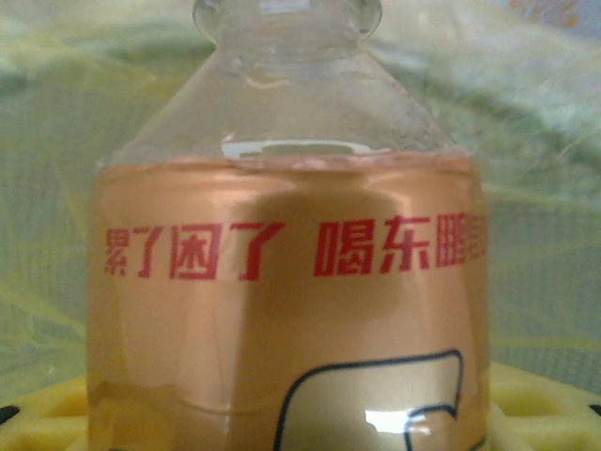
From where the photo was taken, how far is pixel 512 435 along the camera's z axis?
5.5 centimetres

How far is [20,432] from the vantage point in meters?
0.057

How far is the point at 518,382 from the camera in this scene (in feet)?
0.225

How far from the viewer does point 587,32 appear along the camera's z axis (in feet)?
0.839

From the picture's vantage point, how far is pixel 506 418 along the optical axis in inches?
2.28
